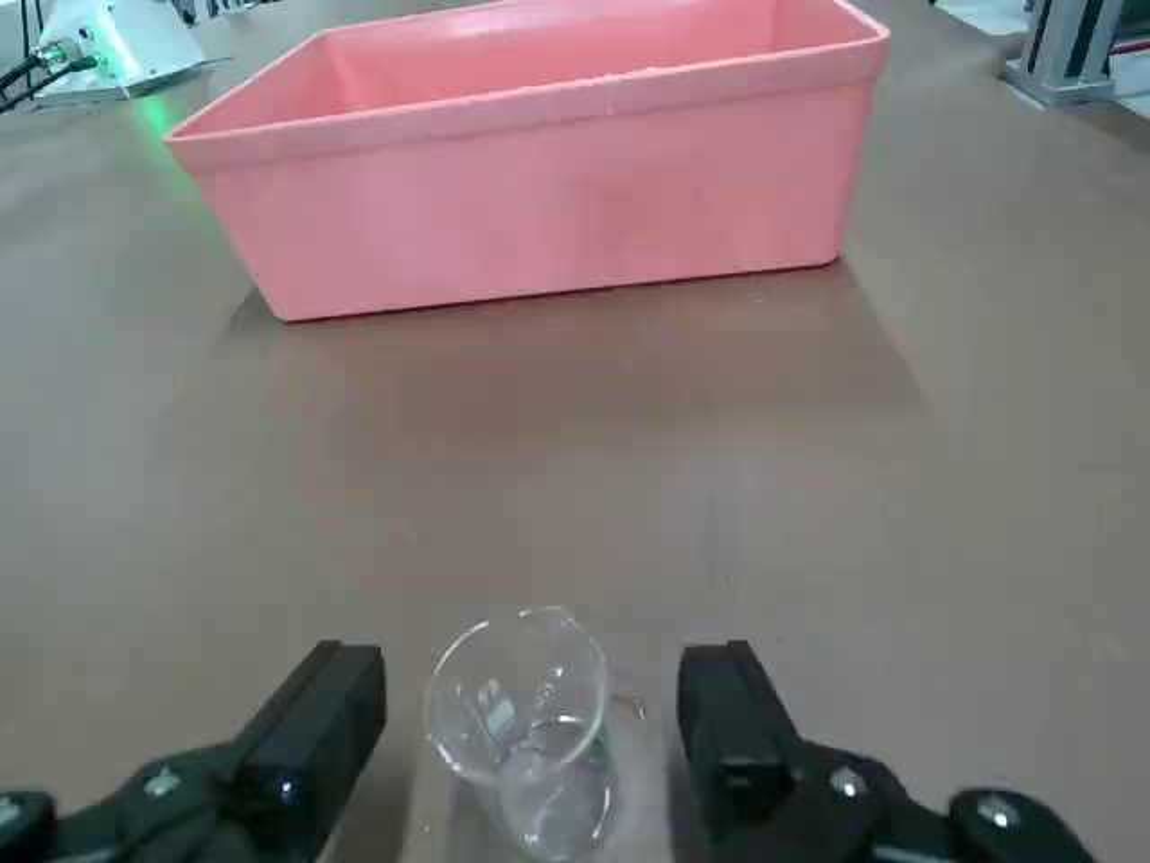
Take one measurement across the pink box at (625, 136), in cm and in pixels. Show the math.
True size ~ 30.1 cm
Endpoints: (197, 182), (869, 110)
Size in pixels = sqrt((869 - 197)**2 + (182 - 110)**2) = 676 px
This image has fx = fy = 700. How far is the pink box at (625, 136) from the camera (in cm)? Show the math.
Depth = focal length * true size / size in pixels = 700 * 30.1 / 676 = 31.2 cm
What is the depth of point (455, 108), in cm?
29.3
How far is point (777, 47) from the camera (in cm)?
46.0
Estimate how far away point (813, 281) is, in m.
0.341
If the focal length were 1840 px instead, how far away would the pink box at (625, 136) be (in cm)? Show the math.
Depth = focal length * true size / size in pixels = 1840 * 30.1 / 676 = 81.9 cm
